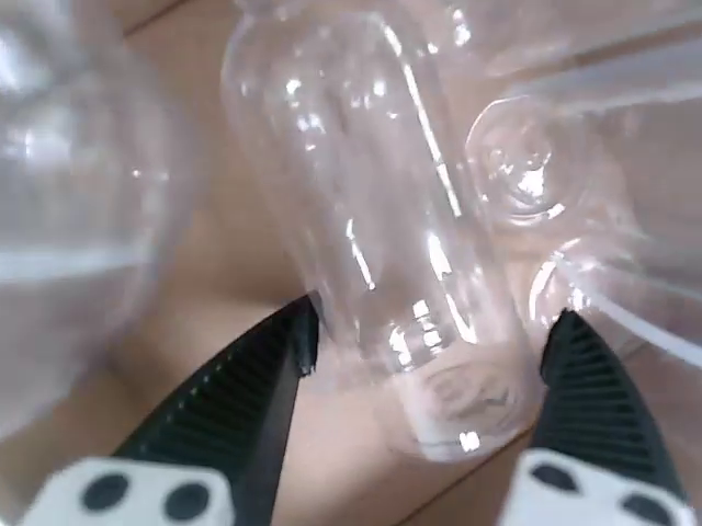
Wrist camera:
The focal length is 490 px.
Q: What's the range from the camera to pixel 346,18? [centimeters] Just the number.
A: 12.6
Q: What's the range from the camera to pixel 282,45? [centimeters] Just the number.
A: 12.5
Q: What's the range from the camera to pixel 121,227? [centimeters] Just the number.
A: 12.8
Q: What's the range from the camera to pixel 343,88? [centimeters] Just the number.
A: 12.7
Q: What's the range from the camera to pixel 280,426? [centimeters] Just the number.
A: 10.4
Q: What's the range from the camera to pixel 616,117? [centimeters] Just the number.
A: 14.5
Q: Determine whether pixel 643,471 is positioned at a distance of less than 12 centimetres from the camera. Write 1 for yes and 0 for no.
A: 1
